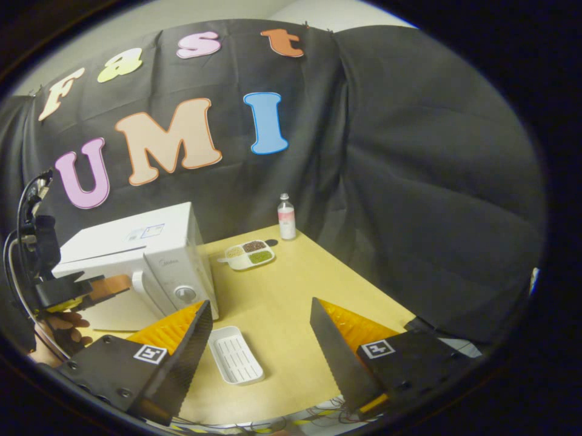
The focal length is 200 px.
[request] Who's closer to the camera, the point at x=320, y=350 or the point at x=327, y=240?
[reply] The point at x=320, y=350.
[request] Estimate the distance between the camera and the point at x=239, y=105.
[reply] 59.9 centimetres.
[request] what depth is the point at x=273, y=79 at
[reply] 60.9 centimetres.
